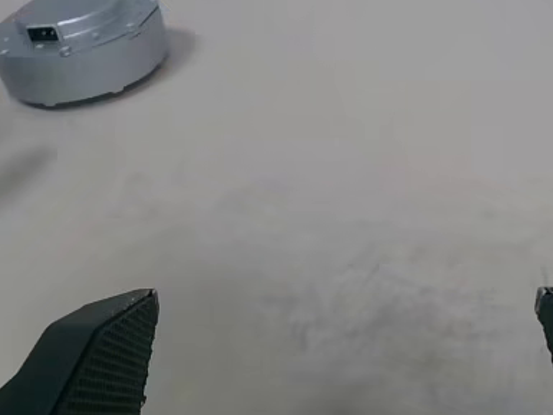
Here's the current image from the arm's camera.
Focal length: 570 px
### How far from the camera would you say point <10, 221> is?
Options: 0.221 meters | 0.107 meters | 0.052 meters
0.221 meters

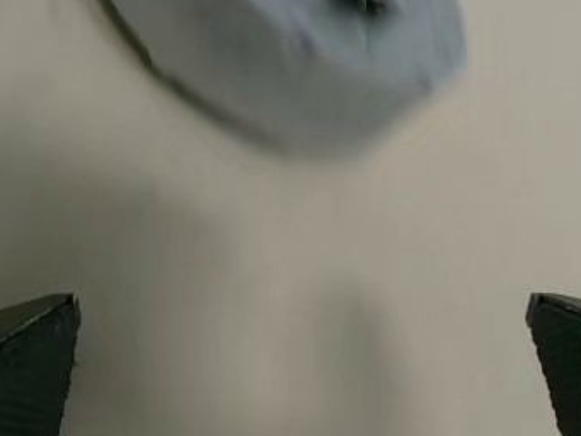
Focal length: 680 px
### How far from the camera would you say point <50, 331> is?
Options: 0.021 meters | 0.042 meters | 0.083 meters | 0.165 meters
0.083 meters

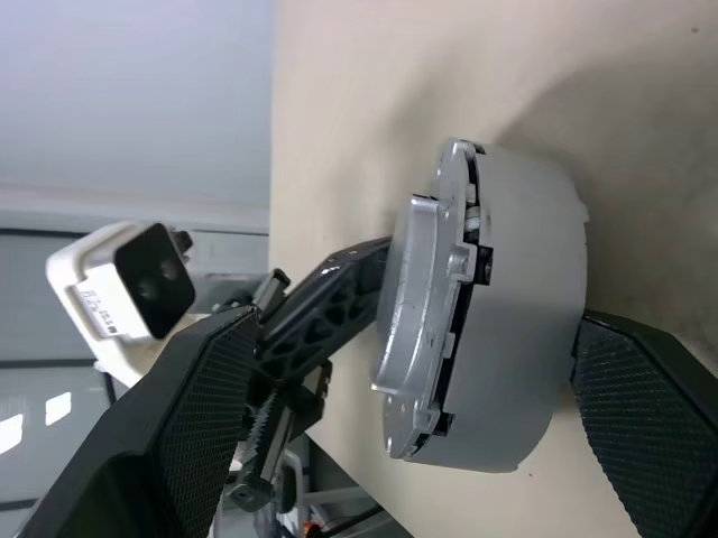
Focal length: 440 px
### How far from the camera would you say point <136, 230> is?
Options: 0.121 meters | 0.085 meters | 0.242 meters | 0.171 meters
0.171 meters

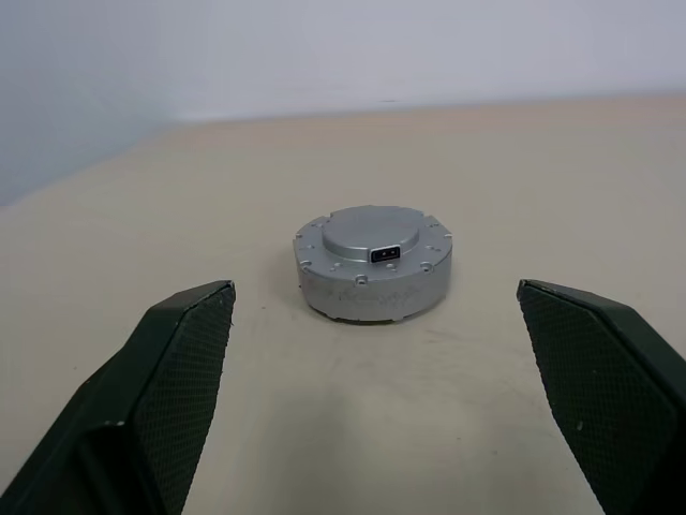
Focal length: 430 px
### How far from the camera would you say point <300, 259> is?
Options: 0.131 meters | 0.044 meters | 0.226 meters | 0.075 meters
0.226 meters

